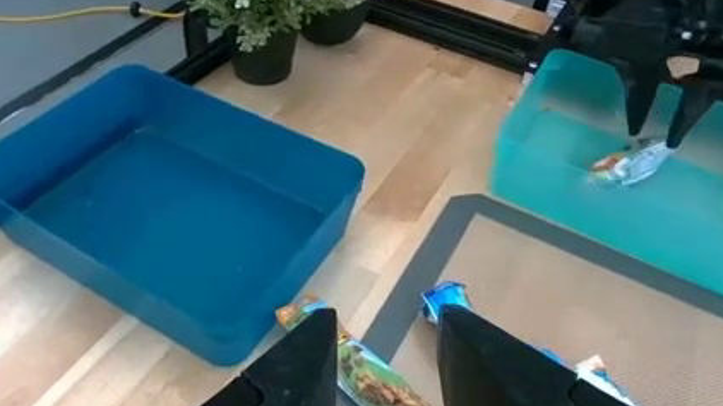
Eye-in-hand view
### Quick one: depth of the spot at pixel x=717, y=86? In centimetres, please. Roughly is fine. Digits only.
47

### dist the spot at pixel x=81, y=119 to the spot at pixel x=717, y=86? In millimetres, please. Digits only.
529

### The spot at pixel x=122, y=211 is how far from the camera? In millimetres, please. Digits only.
458

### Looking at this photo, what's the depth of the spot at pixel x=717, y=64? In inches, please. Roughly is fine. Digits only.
18

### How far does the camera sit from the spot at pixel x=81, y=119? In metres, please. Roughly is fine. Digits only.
0.47

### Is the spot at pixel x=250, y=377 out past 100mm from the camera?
No

